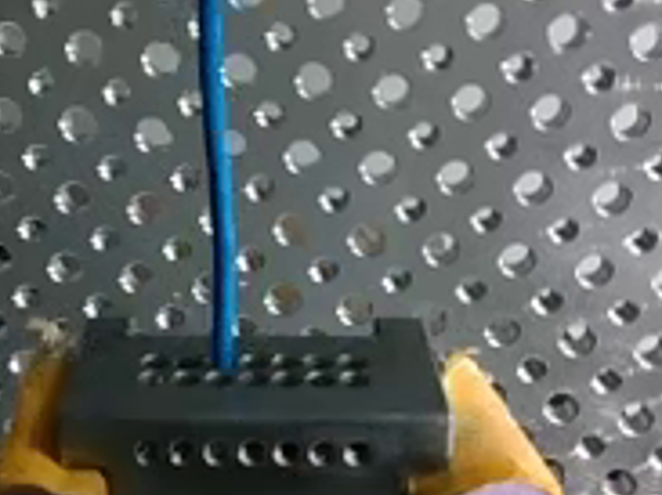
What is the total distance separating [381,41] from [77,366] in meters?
0.173

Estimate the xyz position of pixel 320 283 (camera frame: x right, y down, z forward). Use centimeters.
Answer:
(-0.3, 1.0, 29.5)

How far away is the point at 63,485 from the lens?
11.3cm

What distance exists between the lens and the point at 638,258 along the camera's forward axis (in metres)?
0.294

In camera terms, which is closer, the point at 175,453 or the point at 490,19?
the point at 175,453

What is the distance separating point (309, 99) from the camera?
0.280 metres

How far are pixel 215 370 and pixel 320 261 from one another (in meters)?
0.176

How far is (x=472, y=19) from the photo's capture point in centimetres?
27.7

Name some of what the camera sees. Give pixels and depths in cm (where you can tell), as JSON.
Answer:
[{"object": "blue cable", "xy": [215, 77]}, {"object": "dark grey connector", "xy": [255, 392], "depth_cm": 11.8}]

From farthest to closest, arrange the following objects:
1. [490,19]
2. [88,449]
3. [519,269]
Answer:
[519,269]
[490,19]
[88,449]

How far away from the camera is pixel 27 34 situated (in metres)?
0.275

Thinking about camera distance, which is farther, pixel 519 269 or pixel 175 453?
pixel 519 269

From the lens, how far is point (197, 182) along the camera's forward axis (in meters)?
0.288

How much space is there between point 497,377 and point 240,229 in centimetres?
8.2

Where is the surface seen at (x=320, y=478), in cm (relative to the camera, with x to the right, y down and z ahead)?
(-0.1, 2.5, 11.7)

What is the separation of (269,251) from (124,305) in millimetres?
43

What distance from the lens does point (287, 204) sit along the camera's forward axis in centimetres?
28.8

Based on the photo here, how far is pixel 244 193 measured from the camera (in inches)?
11.31
